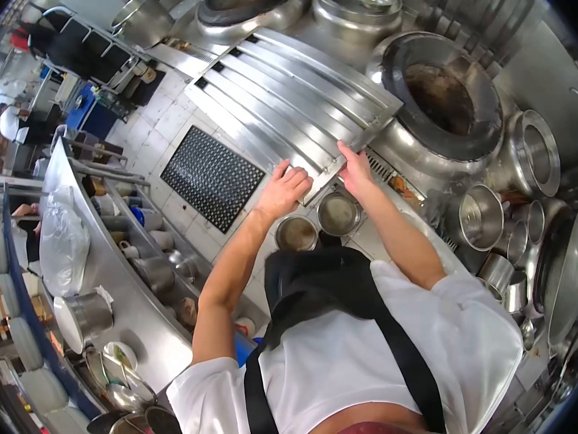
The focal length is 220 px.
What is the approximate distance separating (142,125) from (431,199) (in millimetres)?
2382

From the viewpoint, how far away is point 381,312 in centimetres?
24.0

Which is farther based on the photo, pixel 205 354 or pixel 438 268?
pixel 438 268

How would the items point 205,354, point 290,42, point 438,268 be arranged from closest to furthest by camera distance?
point 205,354 < point 438,268 < point 290,42

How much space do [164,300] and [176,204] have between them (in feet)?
2.898

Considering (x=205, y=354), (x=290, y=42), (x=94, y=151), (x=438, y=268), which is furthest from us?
(x=94, y=151)

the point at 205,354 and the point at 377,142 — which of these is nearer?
the point at 205,354

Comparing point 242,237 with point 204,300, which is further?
point 242,237

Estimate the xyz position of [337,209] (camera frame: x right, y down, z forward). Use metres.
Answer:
(0.295, -0.046, 1.348)

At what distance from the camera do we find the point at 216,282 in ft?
1.267

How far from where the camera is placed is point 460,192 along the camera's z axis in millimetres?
595

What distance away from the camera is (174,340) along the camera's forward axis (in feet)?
2.094

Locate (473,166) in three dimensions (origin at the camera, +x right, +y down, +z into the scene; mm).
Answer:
(594, -159, 518)

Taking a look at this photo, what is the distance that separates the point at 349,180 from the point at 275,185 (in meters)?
0.171

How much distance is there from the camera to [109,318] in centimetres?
68.2

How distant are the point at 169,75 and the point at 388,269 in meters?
2.444

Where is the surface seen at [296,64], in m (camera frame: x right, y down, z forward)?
(0.028, -0.479, 0.587)

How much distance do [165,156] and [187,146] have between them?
23.4cm

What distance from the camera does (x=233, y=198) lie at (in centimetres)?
151.7

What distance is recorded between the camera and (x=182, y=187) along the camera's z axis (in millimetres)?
1595

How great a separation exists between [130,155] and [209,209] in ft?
3.847

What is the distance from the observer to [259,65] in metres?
0.621

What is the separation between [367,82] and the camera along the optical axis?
549 millimetres
